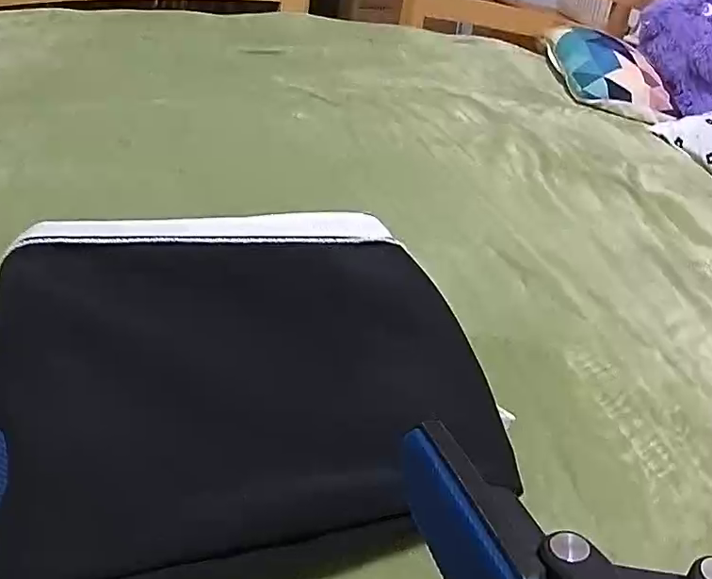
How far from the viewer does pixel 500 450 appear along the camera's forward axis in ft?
1.183

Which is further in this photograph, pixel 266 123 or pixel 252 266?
pixel 266 123

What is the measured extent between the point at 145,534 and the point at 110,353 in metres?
0.125

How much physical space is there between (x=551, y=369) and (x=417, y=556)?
226 millimetres

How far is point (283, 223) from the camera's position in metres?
0.446

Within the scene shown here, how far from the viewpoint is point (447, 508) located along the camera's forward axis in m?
0.100

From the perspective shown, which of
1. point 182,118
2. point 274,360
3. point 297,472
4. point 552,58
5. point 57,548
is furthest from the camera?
point 552,58

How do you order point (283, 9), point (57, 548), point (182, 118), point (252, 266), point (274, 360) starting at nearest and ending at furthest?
point (57, 548), point (274, 360), point (252, 266), point (182, 118), point (283, 9)

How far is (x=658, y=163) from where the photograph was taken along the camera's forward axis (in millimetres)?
1001

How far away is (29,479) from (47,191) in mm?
373

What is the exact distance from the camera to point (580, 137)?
0.972 metres

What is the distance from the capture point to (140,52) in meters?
0.848

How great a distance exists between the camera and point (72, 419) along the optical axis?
289mm

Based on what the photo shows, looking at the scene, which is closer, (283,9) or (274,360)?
(274,360)

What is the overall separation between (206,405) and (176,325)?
0.209ft

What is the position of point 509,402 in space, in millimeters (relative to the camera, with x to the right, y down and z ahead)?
(126, 88, 448)

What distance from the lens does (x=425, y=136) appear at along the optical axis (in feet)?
2.639

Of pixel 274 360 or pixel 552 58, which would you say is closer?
pixel 274 360

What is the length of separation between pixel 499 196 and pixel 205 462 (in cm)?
53.9

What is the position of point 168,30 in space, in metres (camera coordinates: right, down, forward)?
(-0.318, -0.469, 0.932)

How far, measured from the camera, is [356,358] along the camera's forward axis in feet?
1.241

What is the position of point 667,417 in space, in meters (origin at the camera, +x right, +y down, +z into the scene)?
(0.294, 0.114, 0.472)

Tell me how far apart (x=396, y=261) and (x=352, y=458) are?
17.5cm
